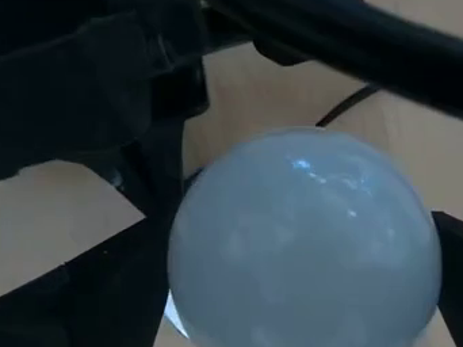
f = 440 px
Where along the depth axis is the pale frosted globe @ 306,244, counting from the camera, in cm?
around 8.7 cm

